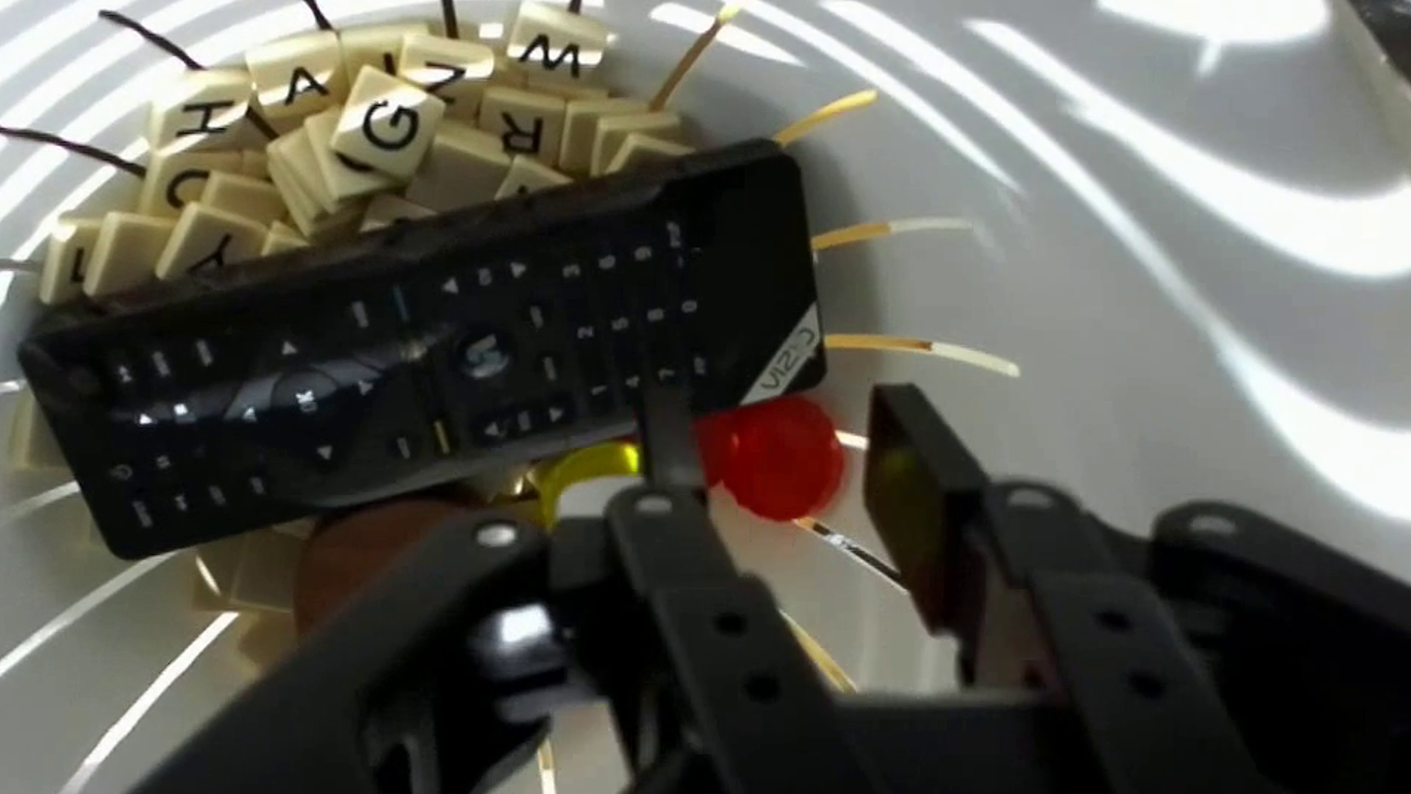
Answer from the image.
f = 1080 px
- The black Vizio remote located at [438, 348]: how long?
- Roughly 6.2 inches at its longest.
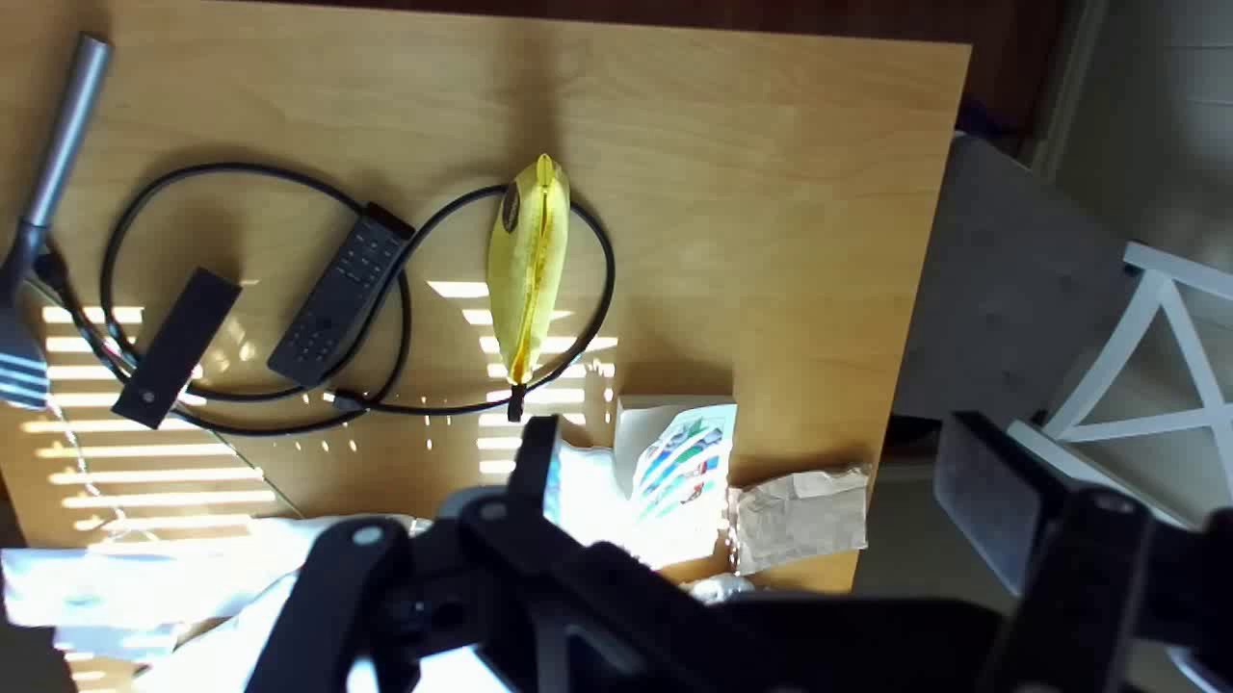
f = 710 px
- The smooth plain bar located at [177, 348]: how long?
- Roughly 5.5 inches at its longest.
